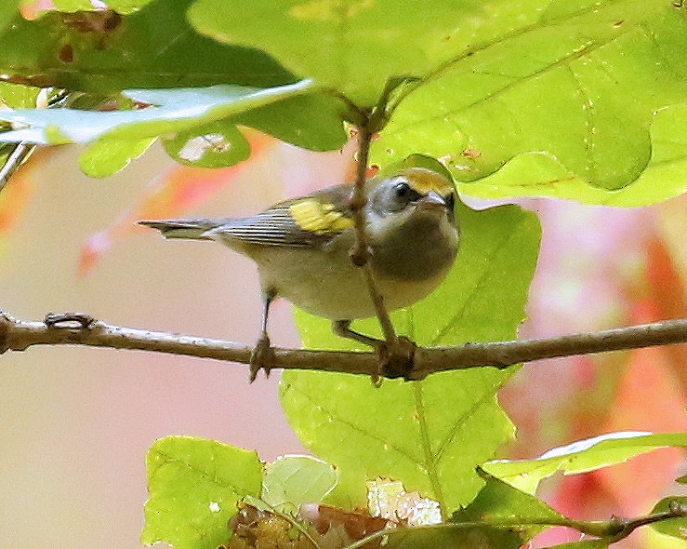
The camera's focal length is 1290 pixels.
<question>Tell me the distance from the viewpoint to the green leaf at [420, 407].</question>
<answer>Around 39.1 cm.</answer>
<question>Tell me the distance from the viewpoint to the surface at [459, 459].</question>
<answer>Around 39.0 cm.</answer>
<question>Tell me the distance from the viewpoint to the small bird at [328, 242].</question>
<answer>Around 43.5 cm.</answer>
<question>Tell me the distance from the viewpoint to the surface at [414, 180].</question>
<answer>Around 41.6 cm.</answer>
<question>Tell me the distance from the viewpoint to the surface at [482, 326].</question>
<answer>Around 39.3 cm.</answer>
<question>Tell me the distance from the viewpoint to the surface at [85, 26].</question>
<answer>Around 32.1 cm.</answer>
